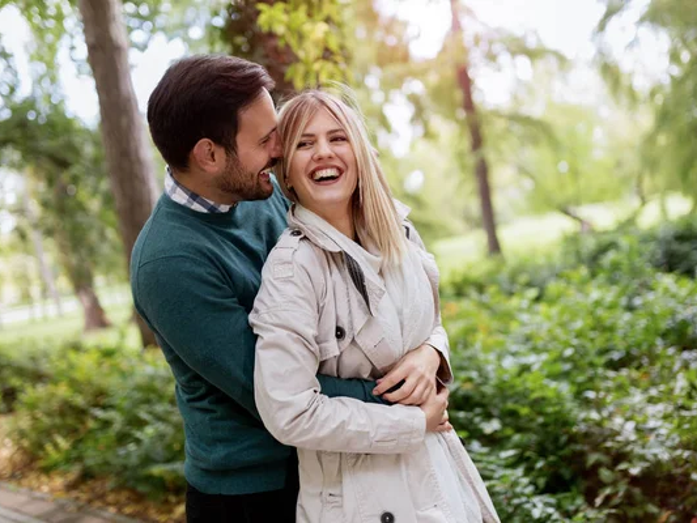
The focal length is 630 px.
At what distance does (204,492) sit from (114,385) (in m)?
4.30

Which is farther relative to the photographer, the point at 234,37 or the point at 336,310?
the point at 234,37

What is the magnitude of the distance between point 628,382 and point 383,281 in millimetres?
2913

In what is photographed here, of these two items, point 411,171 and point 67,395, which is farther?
point 411,171

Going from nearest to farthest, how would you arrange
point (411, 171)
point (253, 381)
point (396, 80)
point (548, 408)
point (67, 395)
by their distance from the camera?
point (253, 381), point (548, 408), point (67, 395), point (396, 80), point (411, 171)

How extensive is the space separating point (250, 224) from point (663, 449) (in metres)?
2.52

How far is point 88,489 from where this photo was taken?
5.08m

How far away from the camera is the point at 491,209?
47.3 ft

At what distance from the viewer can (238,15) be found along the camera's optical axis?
451 cm

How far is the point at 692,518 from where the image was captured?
305 cm

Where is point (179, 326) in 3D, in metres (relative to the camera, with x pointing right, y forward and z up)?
(-0.45, 1.68, -0.17)

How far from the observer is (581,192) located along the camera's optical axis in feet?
105

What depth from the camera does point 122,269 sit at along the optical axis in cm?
1478

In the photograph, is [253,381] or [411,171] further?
[411,171]

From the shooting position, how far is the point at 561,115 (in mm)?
20524

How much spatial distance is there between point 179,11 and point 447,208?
1999cm

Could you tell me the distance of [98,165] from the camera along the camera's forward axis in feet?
35.2

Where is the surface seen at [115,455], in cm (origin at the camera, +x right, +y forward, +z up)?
(-180, 494, -150)

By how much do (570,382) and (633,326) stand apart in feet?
3.43

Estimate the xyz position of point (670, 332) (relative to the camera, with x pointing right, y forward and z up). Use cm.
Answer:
(250, 485, -55)

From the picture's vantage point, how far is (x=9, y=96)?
31.5ft

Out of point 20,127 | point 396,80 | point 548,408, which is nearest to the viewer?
point 548,408

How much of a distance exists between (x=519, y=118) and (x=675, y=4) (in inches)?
280
